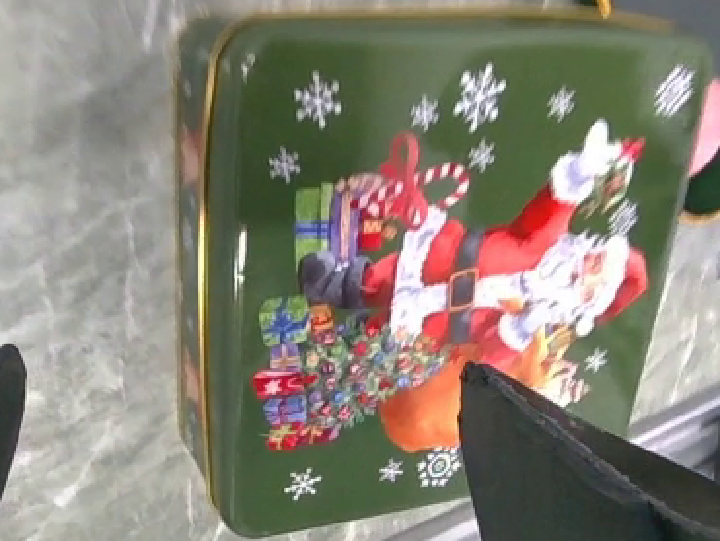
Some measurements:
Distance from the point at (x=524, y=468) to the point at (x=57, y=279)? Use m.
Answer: I get 0.191 metres.
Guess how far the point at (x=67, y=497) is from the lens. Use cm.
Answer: Estimated at 28.2 centimetres.
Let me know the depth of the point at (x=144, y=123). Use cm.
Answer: It's about 25.0 centimetres away.
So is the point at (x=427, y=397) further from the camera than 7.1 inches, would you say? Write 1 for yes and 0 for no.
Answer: 1
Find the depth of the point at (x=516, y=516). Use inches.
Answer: It's about 4.6 inches away.
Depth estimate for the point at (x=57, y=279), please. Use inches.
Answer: About 10.0 inches from the camera.
